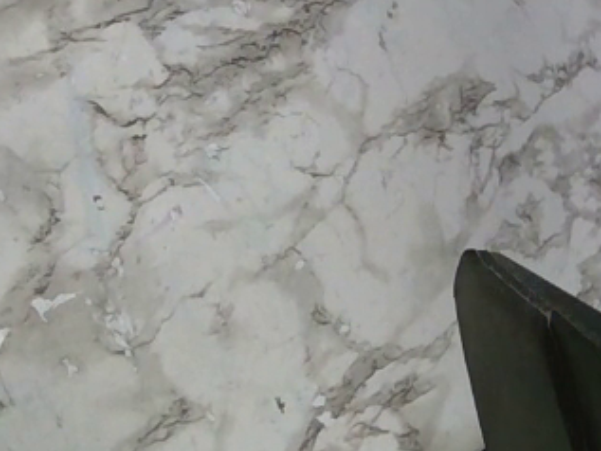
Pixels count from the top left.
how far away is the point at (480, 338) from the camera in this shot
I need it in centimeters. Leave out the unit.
14.0
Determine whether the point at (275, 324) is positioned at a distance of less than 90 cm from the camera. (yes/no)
yes
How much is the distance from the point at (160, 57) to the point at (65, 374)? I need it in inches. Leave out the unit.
5.2
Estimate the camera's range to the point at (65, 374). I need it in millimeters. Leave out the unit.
309
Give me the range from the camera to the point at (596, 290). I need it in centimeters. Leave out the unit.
60.9
